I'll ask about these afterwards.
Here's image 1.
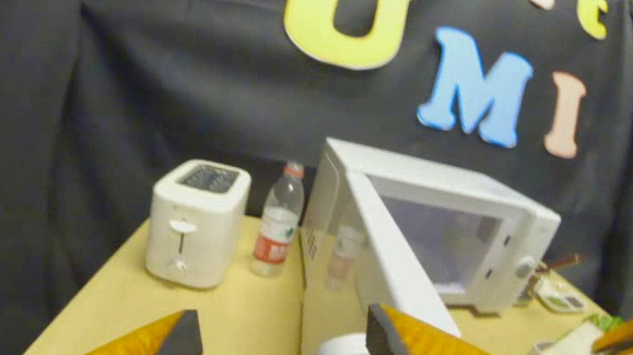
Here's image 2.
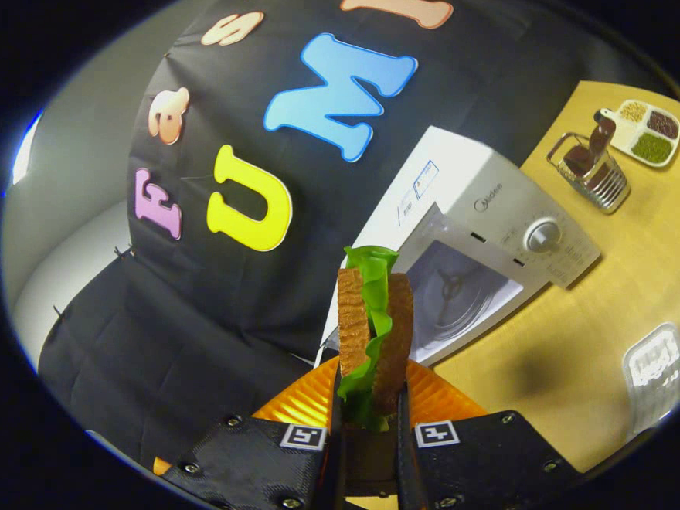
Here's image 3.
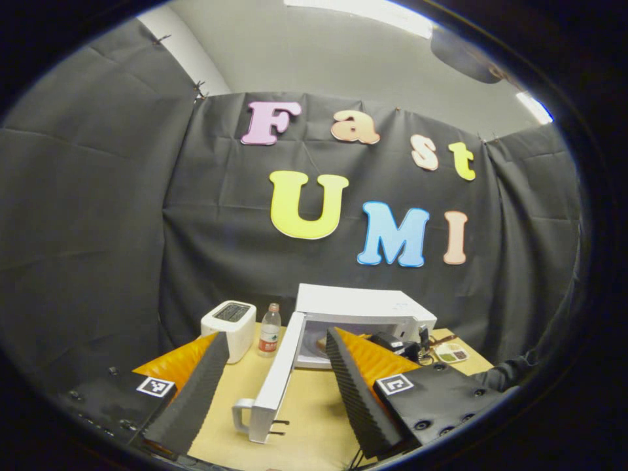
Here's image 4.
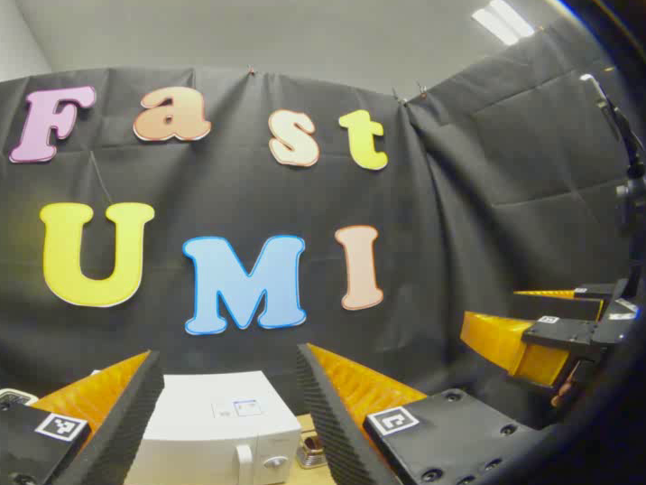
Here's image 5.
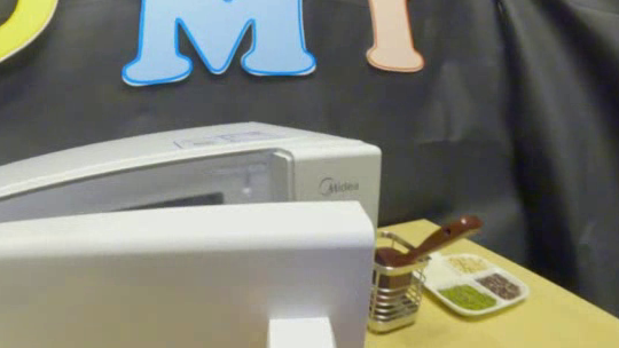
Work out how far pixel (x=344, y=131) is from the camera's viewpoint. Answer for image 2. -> 50.3cm
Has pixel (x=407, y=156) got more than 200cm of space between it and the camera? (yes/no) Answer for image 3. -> No
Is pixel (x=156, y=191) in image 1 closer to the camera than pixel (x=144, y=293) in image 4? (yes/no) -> Yes
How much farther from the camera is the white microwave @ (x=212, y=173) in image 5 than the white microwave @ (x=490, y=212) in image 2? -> 6.4cm
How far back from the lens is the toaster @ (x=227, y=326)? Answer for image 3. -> 50.5cm
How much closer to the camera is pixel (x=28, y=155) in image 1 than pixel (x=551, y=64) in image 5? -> 20.9cm
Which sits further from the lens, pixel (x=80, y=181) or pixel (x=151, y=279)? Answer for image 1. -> Pixel (x=80, y=181)
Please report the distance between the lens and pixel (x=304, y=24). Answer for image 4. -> 166.4cm
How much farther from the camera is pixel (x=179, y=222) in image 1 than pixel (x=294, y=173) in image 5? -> 21.6cm
